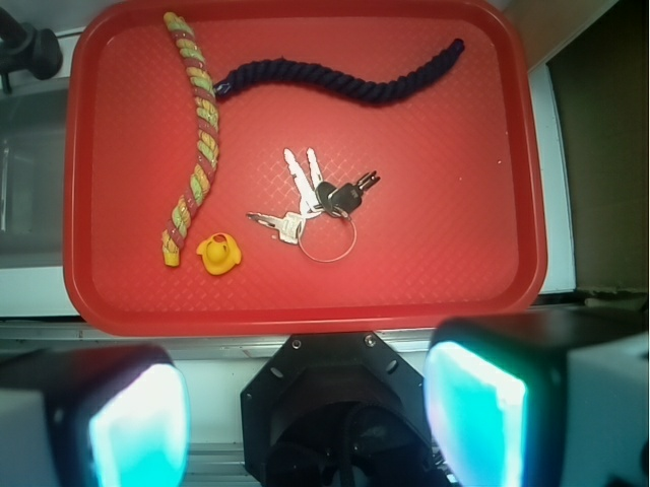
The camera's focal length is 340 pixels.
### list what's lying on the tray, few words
two twisted ropes, bunch of keys, rubber duck

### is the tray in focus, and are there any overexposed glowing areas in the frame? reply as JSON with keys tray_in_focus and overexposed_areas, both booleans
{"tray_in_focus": true, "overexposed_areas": true}

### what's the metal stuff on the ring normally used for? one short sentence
They're keys, used for opening and closing locks.

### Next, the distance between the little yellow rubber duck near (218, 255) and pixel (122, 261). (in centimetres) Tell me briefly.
The estimated distance from pixel (122, 261) to the little yellow rubber duck near (218, 255) is 8.7 cm.

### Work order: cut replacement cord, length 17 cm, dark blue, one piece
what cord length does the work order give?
17 cm

